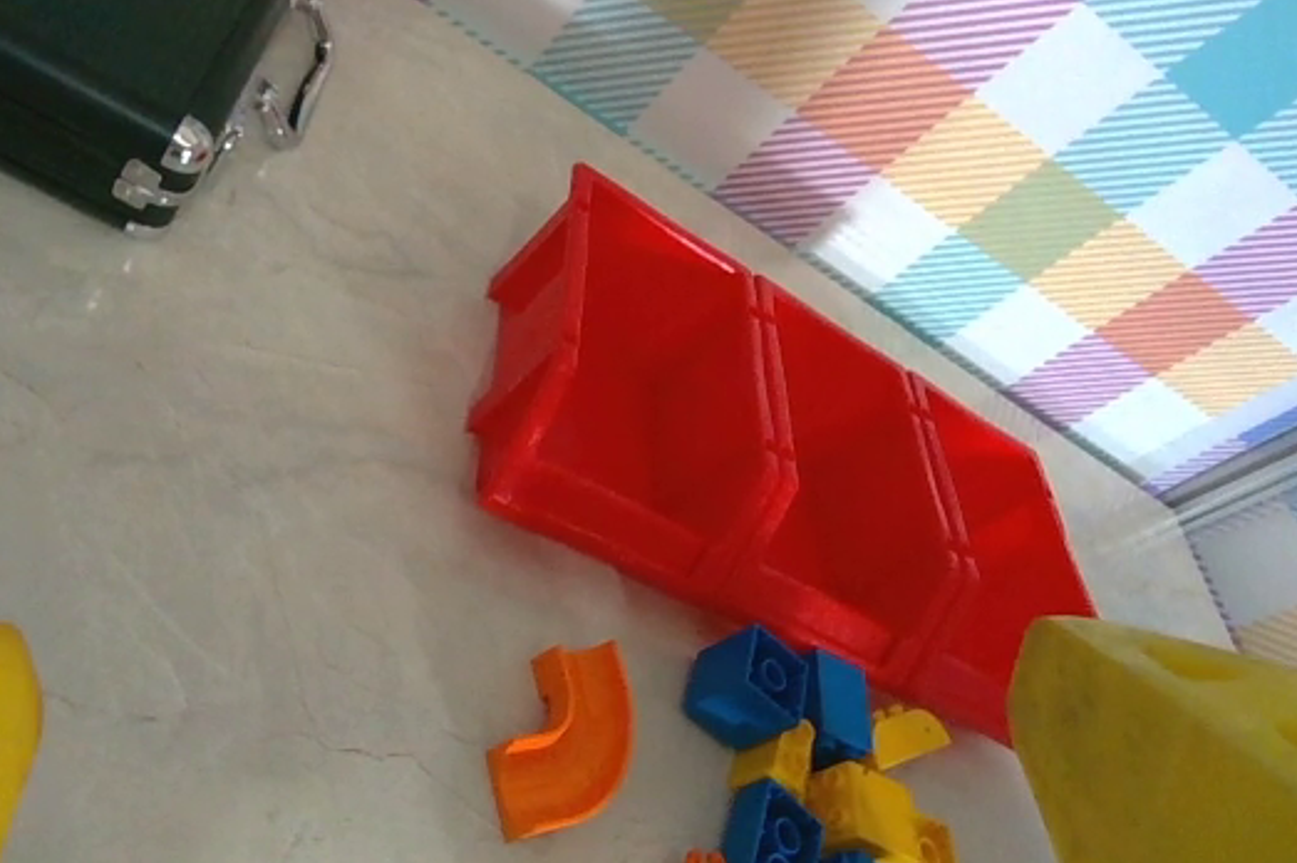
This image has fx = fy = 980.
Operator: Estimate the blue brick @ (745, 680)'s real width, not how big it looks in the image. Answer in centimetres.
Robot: 4.9 cm.
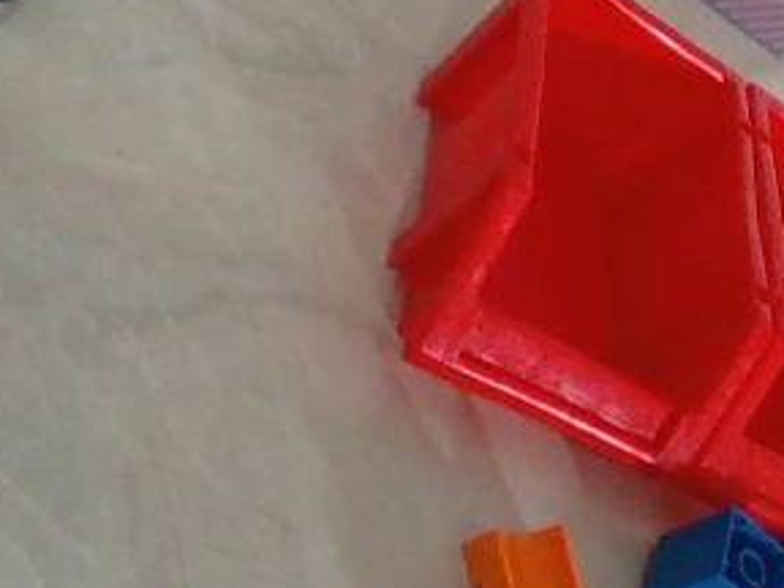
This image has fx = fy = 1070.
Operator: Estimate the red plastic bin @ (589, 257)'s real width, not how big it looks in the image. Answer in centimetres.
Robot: 17.6 cm.
